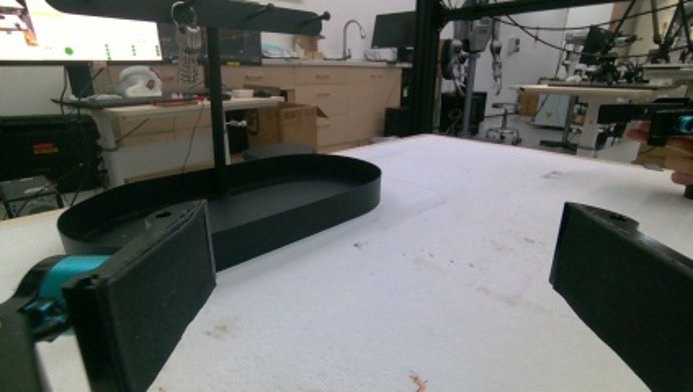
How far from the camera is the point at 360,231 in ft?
1.02

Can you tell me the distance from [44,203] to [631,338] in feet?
5.68

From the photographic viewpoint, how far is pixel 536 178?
47.0 centimetres

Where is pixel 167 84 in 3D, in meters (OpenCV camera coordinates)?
(-1.064, -0.665, 2.094)

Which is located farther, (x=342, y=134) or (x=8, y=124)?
(x=342, y=134)

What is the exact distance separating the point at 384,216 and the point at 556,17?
4341 millimetres

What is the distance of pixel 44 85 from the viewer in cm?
228.8

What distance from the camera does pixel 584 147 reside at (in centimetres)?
182.8

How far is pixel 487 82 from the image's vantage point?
394.0 centimetres

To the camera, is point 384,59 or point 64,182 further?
point 384,59

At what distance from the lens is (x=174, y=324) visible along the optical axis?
0.238ft

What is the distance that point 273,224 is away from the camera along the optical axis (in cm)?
27.2

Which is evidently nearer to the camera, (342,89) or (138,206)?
(138,206)

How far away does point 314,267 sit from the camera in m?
0.26

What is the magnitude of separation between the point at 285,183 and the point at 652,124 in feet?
1.45

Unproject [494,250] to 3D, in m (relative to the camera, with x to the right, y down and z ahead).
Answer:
(0.117, 0.043, 0.281)

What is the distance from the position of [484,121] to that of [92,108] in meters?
3.88

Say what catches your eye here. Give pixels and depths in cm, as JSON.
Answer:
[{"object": "tray", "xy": [245, 203], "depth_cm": 37.2}]
